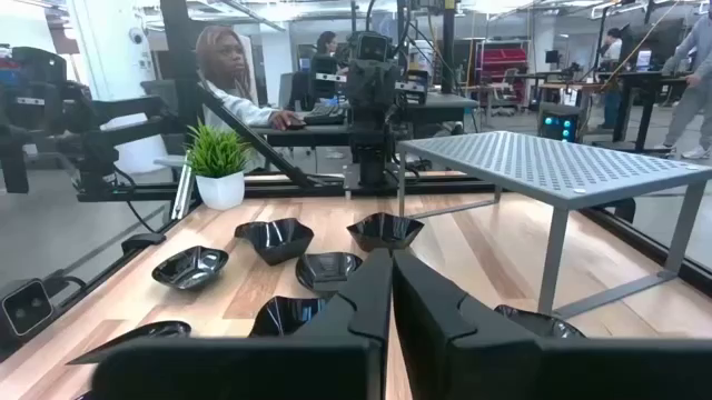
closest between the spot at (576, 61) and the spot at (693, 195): The spot at (693, 195).
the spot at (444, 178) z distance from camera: 0.80 m.
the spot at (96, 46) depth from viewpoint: 3.26 m.
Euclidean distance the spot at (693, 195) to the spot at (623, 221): 0.16 m.
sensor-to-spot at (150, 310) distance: 0.40 m.
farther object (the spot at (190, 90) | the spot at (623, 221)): The spot at (190, 90).
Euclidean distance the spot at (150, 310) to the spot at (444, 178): 0.61 m.
